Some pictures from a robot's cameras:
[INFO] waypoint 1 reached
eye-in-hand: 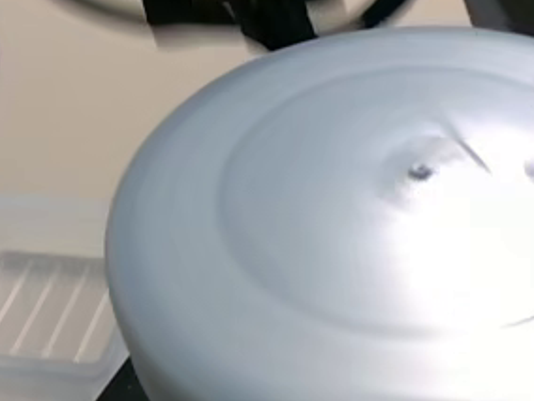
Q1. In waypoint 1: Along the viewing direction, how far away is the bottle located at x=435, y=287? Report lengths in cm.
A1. 6.5

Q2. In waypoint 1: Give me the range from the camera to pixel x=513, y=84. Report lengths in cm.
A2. 8.2

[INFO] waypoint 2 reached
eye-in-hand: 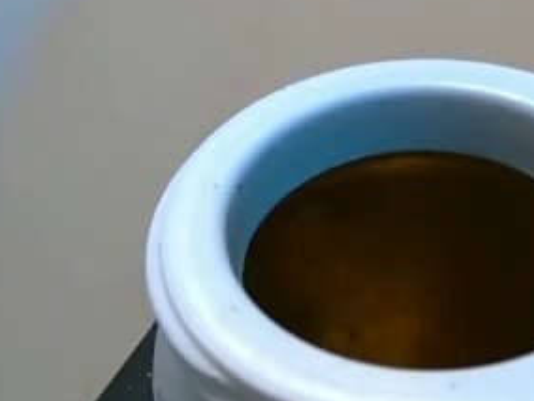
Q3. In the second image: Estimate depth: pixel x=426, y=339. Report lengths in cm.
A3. 9.3

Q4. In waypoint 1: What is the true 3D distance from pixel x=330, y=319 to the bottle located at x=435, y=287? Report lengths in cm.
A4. 1.0

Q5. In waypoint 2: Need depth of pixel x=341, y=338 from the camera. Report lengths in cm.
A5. 9.5

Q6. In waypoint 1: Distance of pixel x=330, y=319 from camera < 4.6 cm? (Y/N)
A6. N.

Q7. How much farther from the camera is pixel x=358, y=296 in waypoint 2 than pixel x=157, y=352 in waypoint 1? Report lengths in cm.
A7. 2.9

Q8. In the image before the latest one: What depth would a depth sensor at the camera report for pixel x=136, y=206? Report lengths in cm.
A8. 7.6

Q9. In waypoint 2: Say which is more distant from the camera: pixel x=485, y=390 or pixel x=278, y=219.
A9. pixel x=278, y=219

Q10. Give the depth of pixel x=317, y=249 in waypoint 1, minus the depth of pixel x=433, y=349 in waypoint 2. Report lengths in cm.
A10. -2.3

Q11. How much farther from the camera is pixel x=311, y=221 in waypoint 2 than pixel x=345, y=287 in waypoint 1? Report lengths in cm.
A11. 2.7

